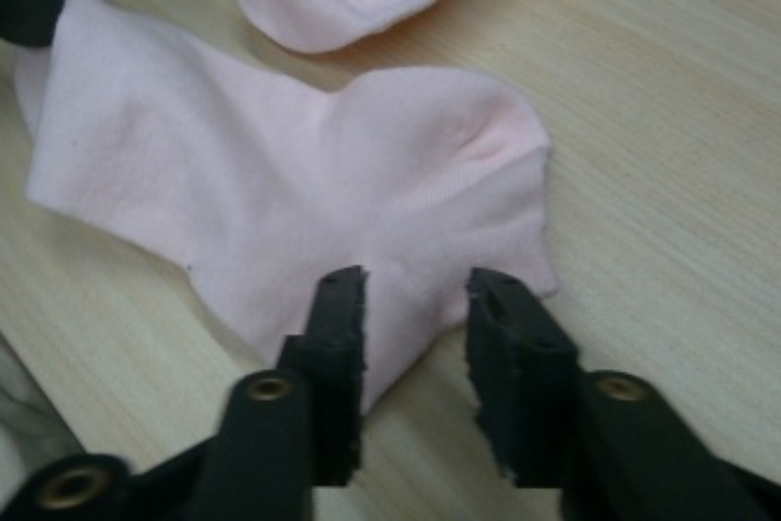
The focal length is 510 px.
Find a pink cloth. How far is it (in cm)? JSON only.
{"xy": [277, 180], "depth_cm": 13.5}
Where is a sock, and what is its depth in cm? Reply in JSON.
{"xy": [314, 26], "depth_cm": 14.6}
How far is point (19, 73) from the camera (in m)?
0.17
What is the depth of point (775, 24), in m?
0.14
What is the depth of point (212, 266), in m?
0.13
